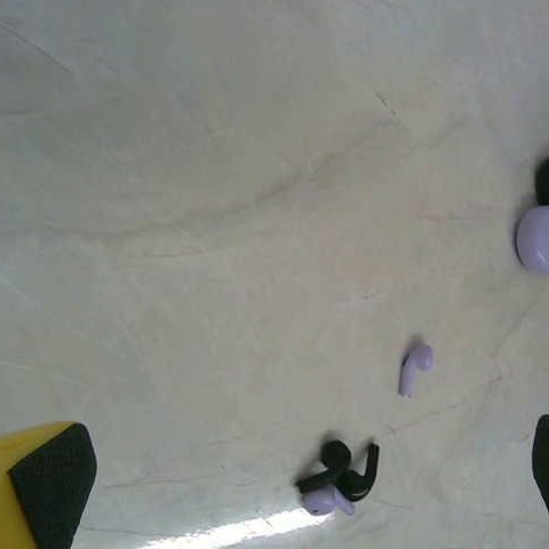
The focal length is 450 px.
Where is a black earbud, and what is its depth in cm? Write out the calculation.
Position in the image: (334, 452)
Endpoints: (312, 491), (344, 445)
Span in the image = sqrt((344 - 312)**2 + (491 - 445)**2) = 56 px
Actual span ~ 2.8 cm
Distance from the camera = focal length * actual span / span in the image = 450 * 2.8 / 56 = 22.5 cm
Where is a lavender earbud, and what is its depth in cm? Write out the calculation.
Position in the image: (421, 359)
Endpoints: (399, 388), (430, 347)
Span in the image = sqrt((430 - 399)**2 + (388 - 347)**2) = 51 px
Actual span ~ 3.0 cm
Distance from the camera = focal length * actual span / span in the image = 450 * 3.0 / 51 = 26.5 cm
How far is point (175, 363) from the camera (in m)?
0.201
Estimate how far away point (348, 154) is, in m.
0.249
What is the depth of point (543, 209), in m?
0.313
